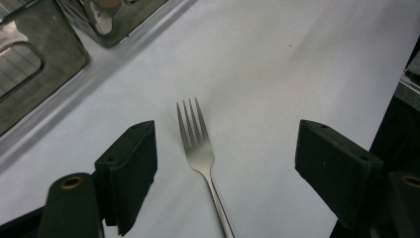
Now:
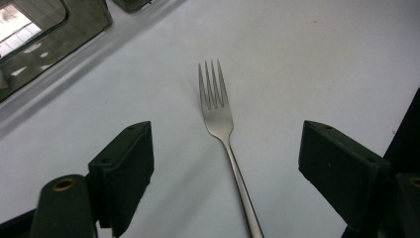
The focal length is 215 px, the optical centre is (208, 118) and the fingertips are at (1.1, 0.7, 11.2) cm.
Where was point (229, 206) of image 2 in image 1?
[212, 236]
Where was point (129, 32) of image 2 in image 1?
[108, 68]
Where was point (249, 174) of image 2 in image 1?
[230, 205]
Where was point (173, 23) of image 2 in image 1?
[152, 56]
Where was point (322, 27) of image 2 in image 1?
[297, 51]
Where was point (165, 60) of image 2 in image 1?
[145, 96]
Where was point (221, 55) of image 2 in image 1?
[200, 86]
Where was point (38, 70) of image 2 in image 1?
[16, 117]
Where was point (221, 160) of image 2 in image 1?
[203, 194]
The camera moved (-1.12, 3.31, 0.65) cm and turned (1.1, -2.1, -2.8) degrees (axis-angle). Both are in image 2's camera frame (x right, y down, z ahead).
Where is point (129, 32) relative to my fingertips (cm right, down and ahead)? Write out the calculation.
In image 1: (108, 68)
Lens distortion: small
With the camera's turn undone = (108, 68) rotated by (-1.1, 2.1, 2.8) degrees = (120, 69)
Disparity in y = 69 − 32 = 37 px
Pixels from centre = 69 − 118 = -49 px
Depth = (focal length × move down − pixels from centre × move ahead) ÷ disparity = (215 × 3.31 − (-49) × 0.65) ÷ 37 = (711.65 − (-31.85)) ÷ 37 = 743.5 ÷ 37 = 20.1 cm
Right of the camera ≈ -7.5 cm
Down from the camera ≈ -8.2 cm
Offset = (right, down, depth) − fingertips = (-7.5, -8.2, 20.1) − (1.1, 0.7, 11.2) = (-8.6, -8.9, 8.9) cm
Would the fingertips close on that exact spot? no
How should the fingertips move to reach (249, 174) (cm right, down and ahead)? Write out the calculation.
In image 1: (230, 205)
Lens distortion: small
With the camera's turn undone = (230, 205) rotated by (-1.1, 2.1, 2.8) degrees = (234, 211)
Disparity in y = 211 − 174 = 37 px
Pixels from centre = 211 − 118 = 93 px
Depth = (focal length × move down − pixels from centre × move ahead) ÷ disparity = (215 × 3.31 − 93 × 0.65) ÷ 37 = (711.65 − 60.45) ÷ 37 = 651.2 ÷ 37 = 17.6 cm
Right of the camera = (x − centre x) × depth ÷ focal length = (249 − 208) × 17.6 ÷ 215 = 3.4 cm
Down from the camera = (y − centre y) × depth ÷ focal length = (174 − 118) × 17.6 ÷ 215 = 4.6 cm
Offset = (right, down, depth) − fingertips = (3.4, 4.6, 17.6) − (1.1, 0.7, 11.2) = (2.3, 3.9, 6.4) cm
Would the fingertips close on that exact spot? no
